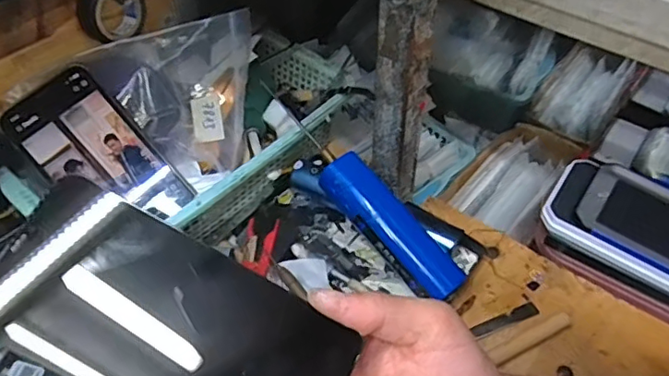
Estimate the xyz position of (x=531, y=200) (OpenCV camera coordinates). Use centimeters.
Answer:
(21.1, 1.3, 59.0)

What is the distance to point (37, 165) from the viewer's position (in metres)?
0.409

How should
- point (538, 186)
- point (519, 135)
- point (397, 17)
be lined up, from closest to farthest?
1. point (397, 17)
2. point (538, 186)
3. point (519, 135)

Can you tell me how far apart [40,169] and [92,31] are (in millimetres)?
138

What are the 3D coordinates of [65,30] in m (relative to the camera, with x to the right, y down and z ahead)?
(-0.221, -0.130, 0.465)

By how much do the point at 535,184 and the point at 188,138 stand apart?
1.242ft

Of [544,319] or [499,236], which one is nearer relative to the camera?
[544,319]

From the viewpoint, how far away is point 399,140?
441mm

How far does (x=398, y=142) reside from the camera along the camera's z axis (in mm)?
443

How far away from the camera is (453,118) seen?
75.6 cm

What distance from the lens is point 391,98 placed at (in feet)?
1.370

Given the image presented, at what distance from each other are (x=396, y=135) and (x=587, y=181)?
19.0 cm

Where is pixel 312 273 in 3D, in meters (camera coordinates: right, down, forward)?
(-0.017, 0.066, 0.427)

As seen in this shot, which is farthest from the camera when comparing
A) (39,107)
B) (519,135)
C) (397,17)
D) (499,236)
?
(519,135)

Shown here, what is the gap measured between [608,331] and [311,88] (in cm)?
32.4

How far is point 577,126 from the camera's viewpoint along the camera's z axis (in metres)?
0.684

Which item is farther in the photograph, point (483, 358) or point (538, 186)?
point (538, 186)

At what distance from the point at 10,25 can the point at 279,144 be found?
0.723ft

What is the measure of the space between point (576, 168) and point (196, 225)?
0.339 metres

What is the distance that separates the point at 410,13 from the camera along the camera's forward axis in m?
0.362

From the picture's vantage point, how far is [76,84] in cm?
42.0

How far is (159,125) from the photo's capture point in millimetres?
441

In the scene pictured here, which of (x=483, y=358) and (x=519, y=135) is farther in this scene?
(x=519, y=135)
